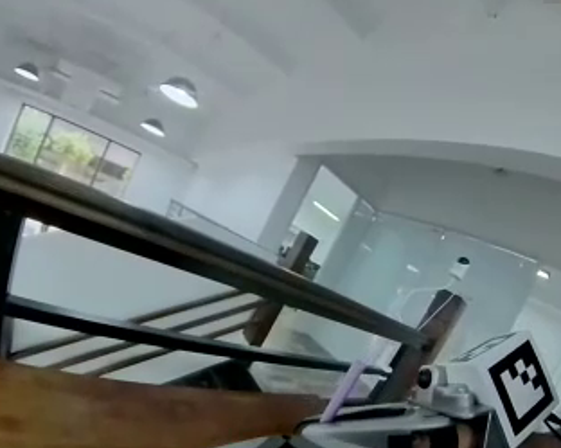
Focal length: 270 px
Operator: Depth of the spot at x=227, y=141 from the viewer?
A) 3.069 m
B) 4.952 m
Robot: B
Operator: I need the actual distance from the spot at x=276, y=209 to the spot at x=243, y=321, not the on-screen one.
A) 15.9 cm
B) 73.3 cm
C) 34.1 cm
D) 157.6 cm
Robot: D
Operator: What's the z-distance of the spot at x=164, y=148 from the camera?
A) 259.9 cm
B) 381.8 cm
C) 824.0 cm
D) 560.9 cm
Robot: D
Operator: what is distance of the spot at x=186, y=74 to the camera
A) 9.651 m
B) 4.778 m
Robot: B
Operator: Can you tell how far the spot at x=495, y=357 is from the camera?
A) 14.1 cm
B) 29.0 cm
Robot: A
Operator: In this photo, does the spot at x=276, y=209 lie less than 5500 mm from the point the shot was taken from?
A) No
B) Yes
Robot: B
